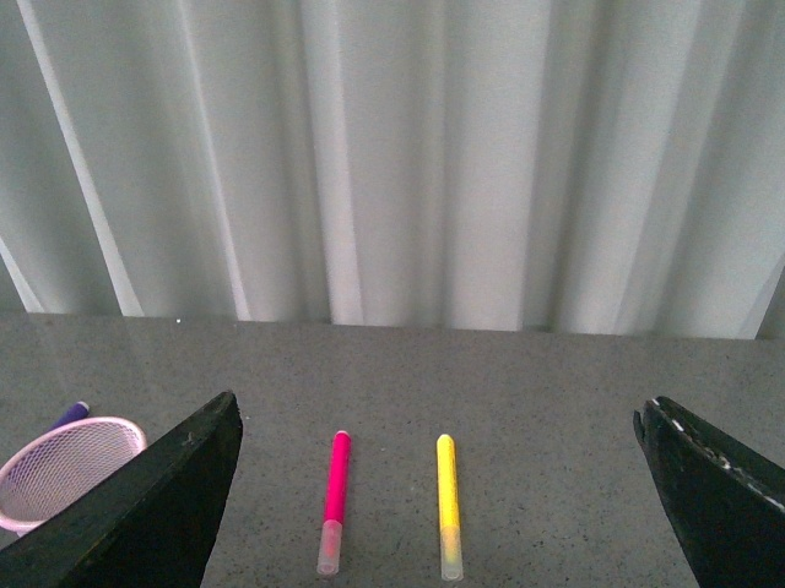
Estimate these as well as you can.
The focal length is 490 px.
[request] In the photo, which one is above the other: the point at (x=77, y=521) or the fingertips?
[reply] the fingertips
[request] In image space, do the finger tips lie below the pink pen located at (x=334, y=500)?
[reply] no
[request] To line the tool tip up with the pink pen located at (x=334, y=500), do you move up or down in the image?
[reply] down
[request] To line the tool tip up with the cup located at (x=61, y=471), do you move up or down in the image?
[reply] down
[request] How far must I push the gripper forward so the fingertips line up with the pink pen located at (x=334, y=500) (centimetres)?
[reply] approximately 19 centimetres
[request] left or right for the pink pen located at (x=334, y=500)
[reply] left
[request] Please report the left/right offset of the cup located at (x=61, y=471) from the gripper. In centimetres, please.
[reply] 25 centimetres left
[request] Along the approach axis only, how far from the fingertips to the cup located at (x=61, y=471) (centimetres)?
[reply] approximately 16 centimetres
